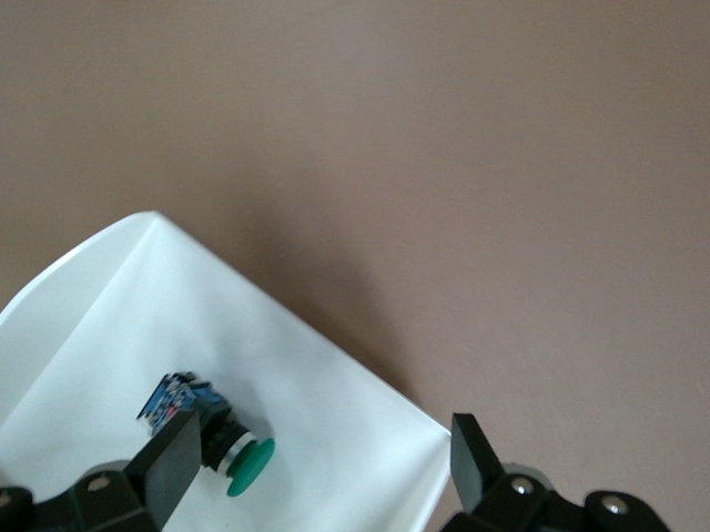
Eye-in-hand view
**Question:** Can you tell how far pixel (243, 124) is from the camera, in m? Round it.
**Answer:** 0.39 meters or so.

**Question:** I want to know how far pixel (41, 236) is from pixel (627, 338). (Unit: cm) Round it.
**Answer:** It's about 52 centimeters.

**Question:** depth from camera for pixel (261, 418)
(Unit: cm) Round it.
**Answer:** Roughly 27 centimeters.

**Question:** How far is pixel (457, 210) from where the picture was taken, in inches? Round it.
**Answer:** Roughly 14 inches.

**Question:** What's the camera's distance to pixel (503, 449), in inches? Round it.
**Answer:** Maybe 13 inches.

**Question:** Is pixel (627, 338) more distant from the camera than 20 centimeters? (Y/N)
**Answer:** Y

